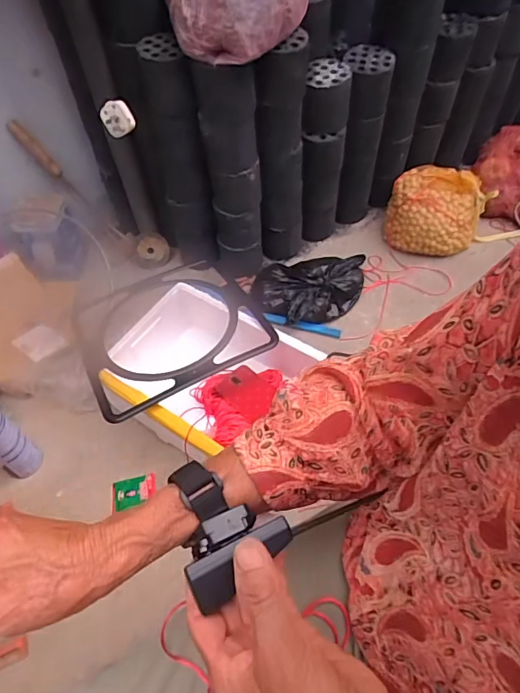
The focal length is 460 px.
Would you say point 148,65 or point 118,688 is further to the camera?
point 148,65

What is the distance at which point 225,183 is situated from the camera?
3.008 feet

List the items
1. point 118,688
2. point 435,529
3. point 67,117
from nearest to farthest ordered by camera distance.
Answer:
point 435,529, point 118,688, point 67,117

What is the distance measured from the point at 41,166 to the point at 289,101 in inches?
22.77

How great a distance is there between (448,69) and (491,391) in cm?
98.6

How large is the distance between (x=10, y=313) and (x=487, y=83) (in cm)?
120.2

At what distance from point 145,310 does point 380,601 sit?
2.384 feet

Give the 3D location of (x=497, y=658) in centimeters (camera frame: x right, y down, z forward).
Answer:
(15.0, 19.7, 29.2)

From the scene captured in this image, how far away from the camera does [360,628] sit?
0.377 metres

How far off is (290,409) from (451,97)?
3.390ft

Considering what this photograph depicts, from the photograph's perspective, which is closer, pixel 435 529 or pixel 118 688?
pixel 435 529

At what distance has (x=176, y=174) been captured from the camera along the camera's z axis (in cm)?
93.9

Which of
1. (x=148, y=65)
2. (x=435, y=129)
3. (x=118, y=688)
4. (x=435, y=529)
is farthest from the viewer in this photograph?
(x=435, y=129)

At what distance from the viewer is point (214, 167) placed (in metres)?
0.891

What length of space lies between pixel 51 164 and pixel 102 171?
0.357ft

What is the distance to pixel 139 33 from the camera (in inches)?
32.88

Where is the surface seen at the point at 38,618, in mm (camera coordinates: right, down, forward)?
(-122, 150, 255)

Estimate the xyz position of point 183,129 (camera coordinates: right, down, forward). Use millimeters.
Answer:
(-142, -404, 860)

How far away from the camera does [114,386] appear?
0.817 meters

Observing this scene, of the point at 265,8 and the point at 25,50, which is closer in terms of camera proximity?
the point at 265,8

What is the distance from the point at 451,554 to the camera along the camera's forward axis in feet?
1.104

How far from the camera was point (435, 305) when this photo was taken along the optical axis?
105.5 cm

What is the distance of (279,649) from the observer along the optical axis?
0.232 meters
